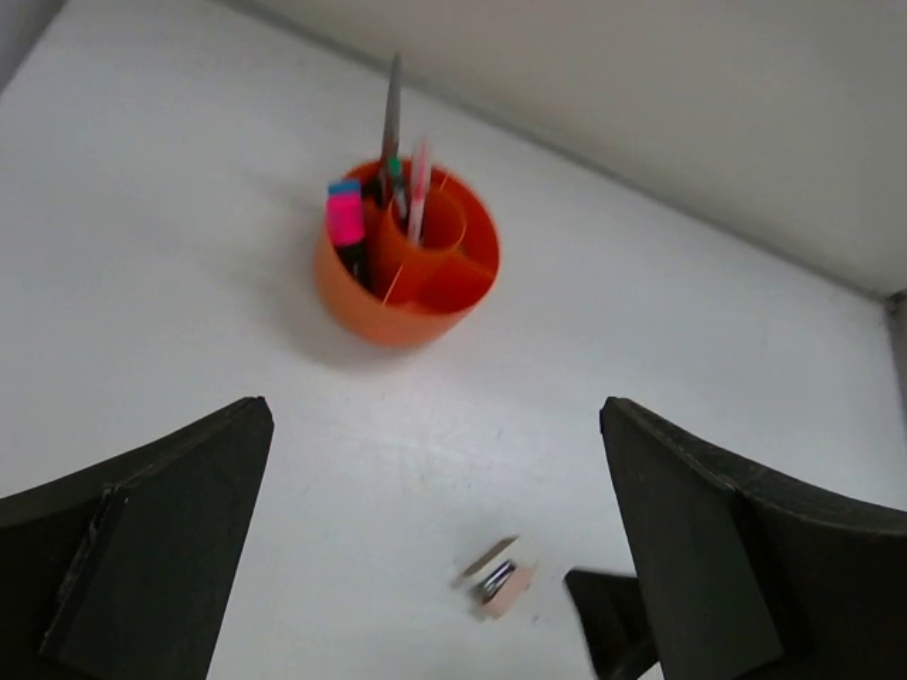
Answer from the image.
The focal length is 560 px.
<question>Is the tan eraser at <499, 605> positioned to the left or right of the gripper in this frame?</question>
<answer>right</answer>
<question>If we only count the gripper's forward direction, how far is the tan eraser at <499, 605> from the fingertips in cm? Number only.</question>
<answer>3.7</answer>
